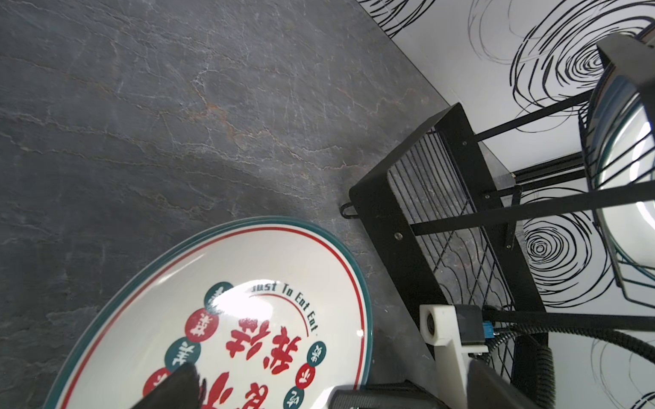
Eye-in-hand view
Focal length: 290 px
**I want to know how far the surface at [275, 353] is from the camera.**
20.4 centimetres.

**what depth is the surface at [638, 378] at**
58.4 centimetres.

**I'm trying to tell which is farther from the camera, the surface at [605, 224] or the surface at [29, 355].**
The surface at [605, 224].

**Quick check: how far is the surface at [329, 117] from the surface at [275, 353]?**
23.8 centimetres.

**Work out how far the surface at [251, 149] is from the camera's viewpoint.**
25.5 centimetres.

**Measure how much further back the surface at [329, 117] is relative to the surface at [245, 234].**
16.1 centimetres.

